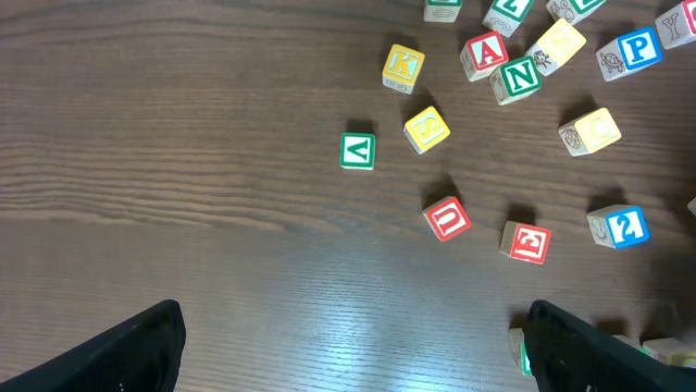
The distance between the lens and the green block located at 356,142 is 318 millimetres.
Aiming the end effector at the yellow block located at 561,41 requires, in the camera image, a move up.
The remaining forward travel before the fingers are even with the blue-edged cube located at 617,222 is 188 millimetres.
Measured against the claw, the yellow block located at 561,41 lies right.
The approach depth from the fingertips to the yellow-faced cube located at 426,130 is about 235 millimetres.
